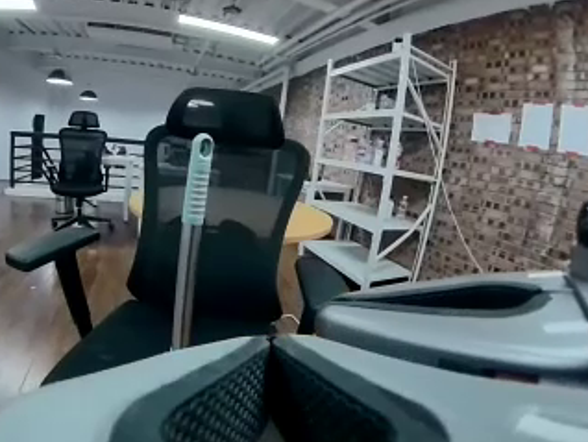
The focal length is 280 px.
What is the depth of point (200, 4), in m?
3.272
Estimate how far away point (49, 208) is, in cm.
315.2
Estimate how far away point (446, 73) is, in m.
1.860
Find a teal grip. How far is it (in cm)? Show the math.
Position in the image: (204, 147)
Edge pixels: (192, 223), (203, 133)
Size in pixels = sqrt((203 - 192)^2 + (223 - 133)^2) = 91 px
Real size: about 9.7 cm
Distance = focal length * real size / size in pixels = 280 * 9.7 / 91 = 29.8 cm
